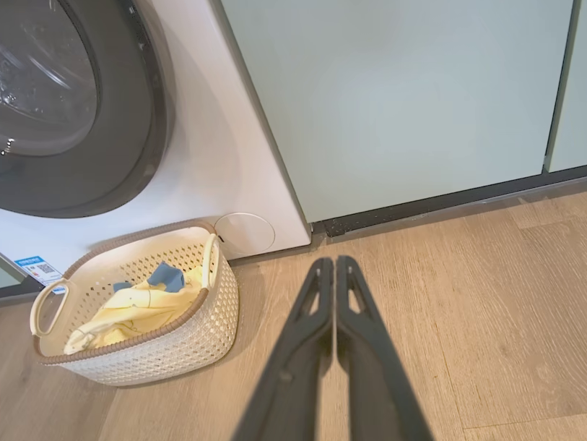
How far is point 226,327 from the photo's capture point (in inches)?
22.36

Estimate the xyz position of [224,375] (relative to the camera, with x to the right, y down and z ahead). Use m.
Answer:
(-0.107, 0.243, 0.565)

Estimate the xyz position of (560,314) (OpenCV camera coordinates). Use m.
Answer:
(0.378, 0.134, 0.453)

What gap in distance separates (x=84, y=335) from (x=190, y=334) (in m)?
0.136

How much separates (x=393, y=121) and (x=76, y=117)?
17.84 inches

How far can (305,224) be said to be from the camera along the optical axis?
652mm

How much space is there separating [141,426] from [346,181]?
19.26 inches

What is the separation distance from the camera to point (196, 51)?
44.4cm

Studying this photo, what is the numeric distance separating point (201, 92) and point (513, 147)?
46.8 centimetres

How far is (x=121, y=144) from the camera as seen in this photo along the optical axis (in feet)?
1.663

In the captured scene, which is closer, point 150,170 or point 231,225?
point 150,170

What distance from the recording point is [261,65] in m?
0.451

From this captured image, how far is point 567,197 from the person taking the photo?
23.49 inches

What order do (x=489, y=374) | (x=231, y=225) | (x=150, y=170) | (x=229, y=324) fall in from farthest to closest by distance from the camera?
(x=231, y=225), (x=229, y=324), (x=150, y=170), (x=489, y=374)

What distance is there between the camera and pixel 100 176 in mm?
546

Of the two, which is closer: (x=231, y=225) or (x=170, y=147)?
(x=170, y=147)

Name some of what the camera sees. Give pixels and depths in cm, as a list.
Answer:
- pale green cabinets (416, 71): 44.4 cm

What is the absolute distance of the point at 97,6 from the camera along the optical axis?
0.388 meters
